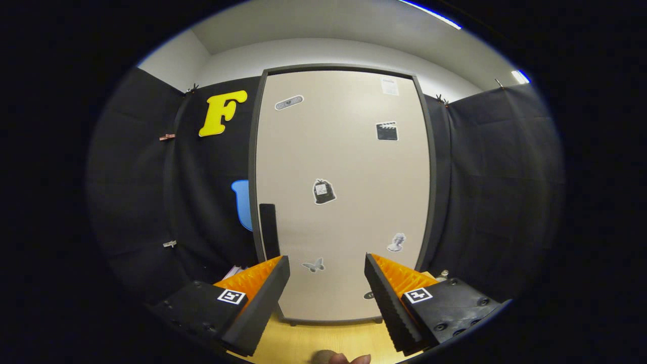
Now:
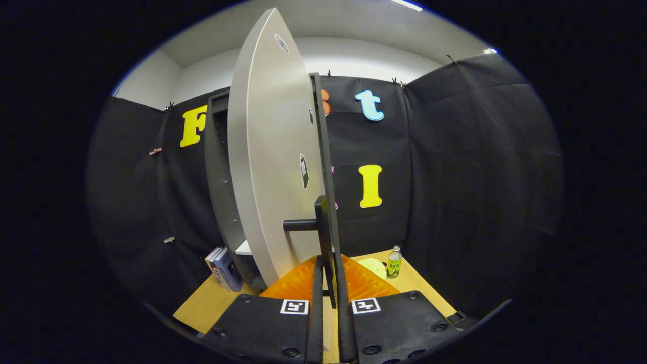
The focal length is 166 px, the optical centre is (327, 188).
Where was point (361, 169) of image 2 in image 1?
hidden
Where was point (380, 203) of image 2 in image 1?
hidden
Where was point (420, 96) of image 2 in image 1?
[464, 117]
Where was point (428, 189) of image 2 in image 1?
[464, 212]
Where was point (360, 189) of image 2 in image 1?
hidden
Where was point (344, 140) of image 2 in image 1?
hidden
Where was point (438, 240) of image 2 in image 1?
[465, 264]
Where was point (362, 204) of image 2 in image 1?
hidden
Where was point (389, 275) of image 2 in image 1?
hidden
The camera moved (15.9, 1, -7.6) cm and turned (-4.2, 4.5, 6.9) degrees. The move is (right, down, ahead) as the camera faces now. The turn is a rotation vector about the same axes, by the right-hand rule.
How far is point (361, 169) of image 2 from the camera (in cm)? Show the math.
Match in image 1: hidden, so can't triangulate
Estimated depth ≈ 96.0 cm
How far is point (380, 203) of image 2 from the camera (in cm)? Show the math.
Match in image 1: hidden, so can't triangulate
Estimated depth ≈ 101.3 cm
